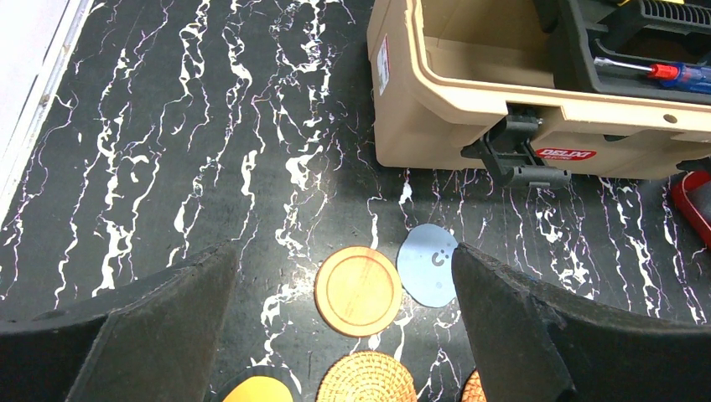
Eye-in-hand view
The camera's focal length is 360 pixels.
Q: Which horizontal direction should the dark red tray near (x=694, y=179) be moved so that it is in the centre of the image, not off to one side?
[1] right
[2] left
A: 2
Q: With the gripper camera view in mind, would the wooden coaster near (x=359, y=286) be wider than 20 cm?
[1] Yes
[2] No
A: 2
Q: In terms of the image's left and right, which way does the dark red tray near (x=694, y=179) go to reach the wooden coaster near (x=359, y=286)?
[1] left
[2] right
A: 1
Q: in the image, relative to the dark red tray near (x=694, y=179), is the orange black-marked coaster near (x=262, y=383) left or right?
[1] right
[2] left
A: 2
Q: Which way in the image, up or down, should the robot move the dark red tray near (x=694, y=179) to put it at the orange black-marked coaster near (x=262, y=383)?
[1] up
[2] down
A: 2
